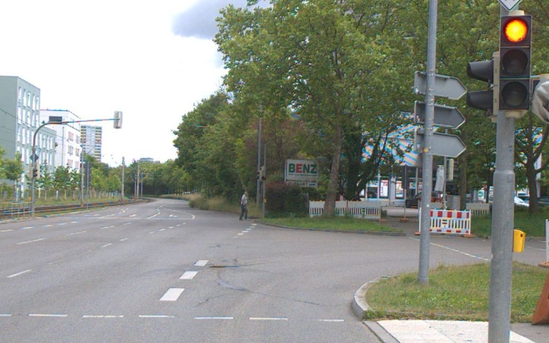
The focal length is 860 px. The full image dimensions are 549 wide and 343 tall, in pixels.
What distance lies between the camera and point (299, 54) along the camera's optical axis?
42.8 meters

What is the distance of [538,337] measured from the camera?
9700mm

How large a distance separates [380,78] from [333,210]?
946 centimetres

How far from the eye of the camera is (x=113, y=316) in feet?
35.6

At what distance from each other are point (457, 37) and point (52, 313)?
109 feet

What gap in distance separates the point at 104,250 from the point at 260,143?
35019 mm

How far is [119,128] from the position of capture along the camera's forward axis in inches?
2080

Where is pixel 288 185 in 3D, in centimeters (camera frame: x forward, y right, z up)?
(5405, 88, -85)

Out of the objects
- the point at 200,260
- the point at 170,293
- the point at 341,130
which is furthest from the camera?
the point at 341,130

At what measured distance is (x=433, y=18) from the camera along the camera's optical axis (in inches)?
554

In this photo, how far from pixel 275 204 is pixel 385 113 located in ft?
40.1

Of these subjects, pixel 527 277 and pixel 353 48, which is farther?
pixel 353 48

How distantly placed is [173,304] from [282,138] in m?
48.0

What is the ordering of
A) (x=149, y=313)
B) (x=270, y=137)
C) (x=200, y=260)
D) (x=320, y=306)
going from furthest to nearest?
(x=270, y=137)
(x=200, y=260)
(x=320, y=306)
(x=149, y=313)

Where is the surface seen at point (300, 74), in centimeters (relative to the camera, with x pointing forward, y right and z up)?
(4644, 141, 493)

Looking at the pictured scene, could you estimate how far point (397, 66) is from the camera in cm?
4796

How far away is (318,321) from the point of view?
1084 centimetres

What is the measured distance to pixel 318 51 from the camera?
42445 millimetres

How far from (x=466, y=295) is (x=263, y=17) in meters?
33.0

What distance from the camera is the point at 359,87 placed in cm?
4053

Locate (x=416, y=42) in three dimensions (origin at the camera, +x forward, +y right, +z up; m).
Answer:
(44.80, 7.33, 6.36)

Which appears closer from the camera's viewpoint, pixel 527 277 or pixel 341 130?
pixel 527 277

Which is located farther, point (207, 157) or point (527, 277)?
point (207, 157)
